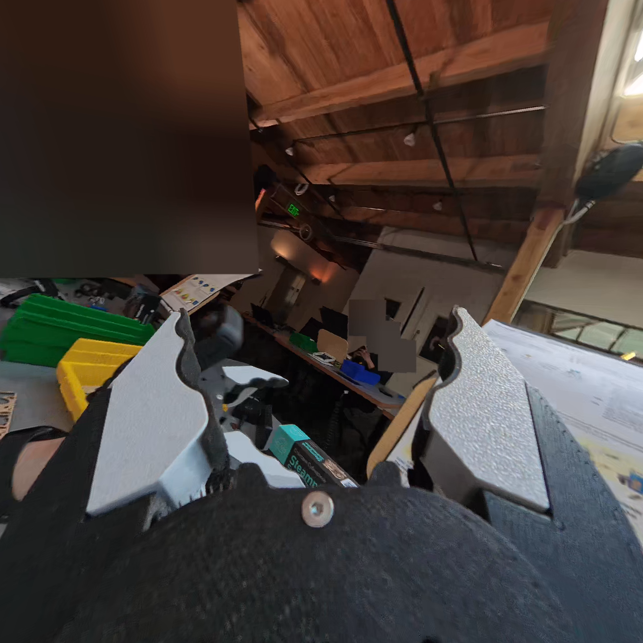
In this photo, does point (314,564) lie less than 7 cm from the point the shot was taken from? Yes.
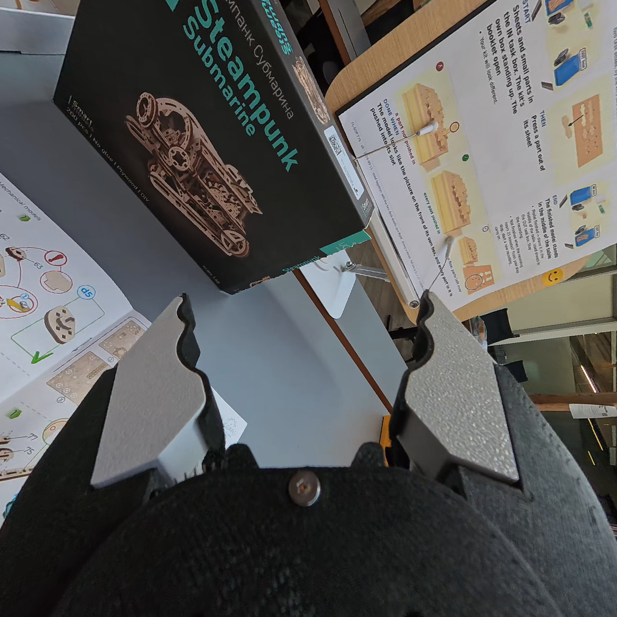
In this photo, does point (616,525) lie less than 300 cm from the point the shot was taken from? No.
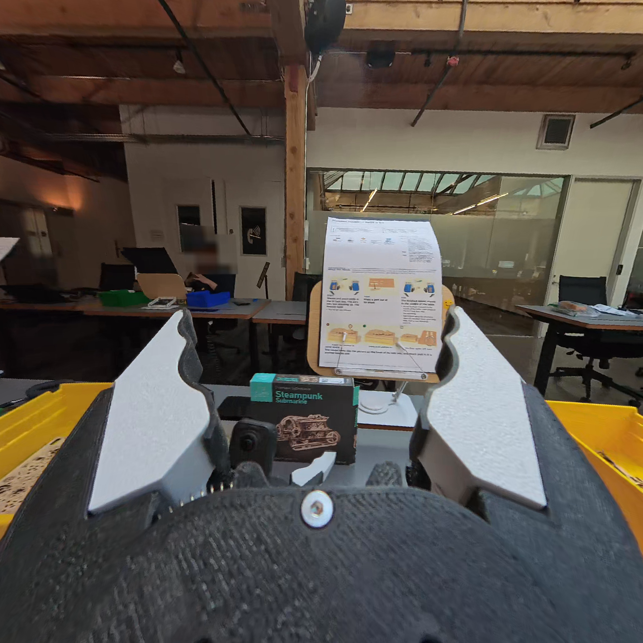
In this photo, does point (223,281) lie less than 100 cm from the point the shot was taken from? No.
